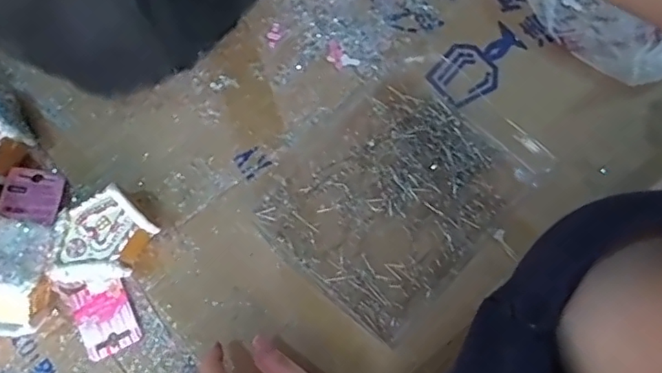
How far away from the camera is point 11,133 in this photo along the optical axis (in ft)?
1.524

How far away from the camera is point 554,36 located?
0.525 meters

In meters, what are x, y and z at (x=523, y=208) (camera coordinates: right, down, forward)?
(0.170, 0.019, 0.480)

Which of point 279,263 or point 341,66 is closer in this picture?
point 279,263

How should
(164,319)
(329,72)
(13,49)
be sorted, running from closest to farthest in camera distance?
1. (13,49)
2. (164,319)
3. (329,72)

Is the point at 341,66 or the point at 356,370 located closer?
the point at 356,370

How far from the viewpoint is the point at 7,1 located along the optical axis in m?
0.350

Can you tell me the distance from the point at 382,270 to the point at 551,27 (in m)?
0.291

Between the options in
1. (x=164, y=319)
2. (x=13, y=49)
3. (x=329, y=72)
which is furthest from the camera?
(x=329, y=72)

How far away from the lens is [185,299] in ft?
1.510

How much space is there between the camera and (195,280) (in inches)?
18.30

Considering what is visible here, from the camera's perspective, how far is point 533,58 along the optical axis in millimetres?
525

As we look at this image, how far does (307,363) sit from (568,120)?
0.324m

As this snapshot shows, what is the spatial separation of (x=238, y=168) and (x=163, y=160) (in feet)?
0.227

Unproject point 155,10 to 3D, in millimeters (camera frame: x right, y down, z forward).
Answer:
(-123, -123, 382)

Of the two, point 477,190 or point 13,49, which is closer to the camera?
point 13,49

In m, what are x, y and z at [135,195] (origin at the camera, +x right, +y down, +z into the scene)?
(-0.174, 0.008, 0.484)

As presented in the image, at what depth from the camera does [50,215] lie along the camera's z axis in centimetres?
47.4

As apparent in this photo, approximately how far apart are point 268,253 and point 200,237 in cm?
6.3

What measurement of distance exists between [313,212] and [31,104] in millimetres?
283

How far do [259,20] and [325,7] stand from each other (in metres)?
0.066

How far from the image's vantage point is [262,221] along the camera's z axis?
47.3cm

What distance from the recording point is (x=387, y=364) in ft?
1.460
